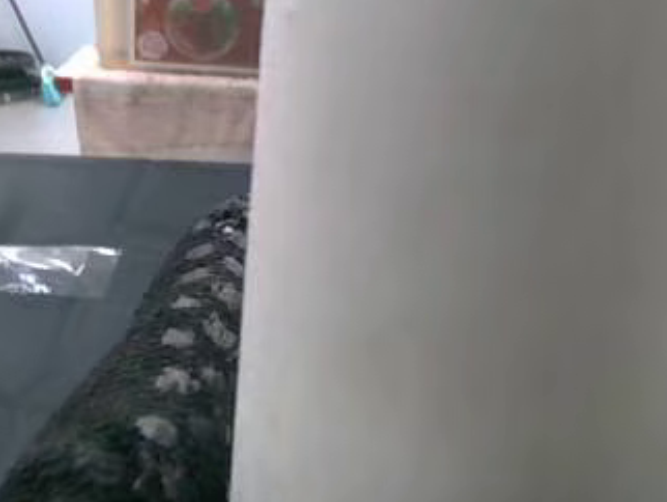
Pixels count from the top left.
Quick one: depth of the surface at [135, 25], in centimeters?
104.6

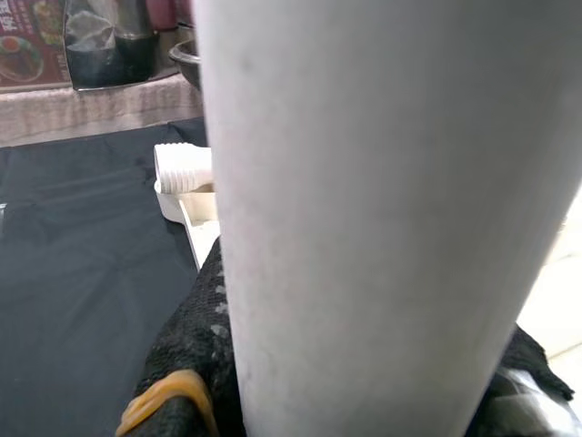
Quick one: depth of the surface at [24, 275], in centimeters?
30.4

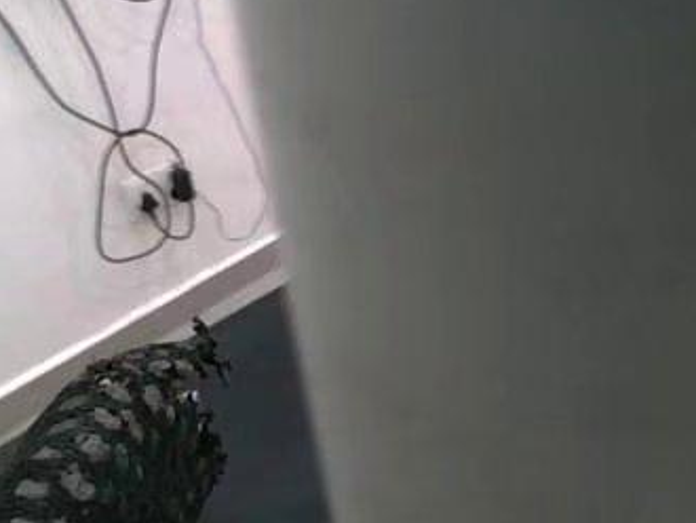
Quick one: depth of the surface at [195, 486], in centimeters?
8.7

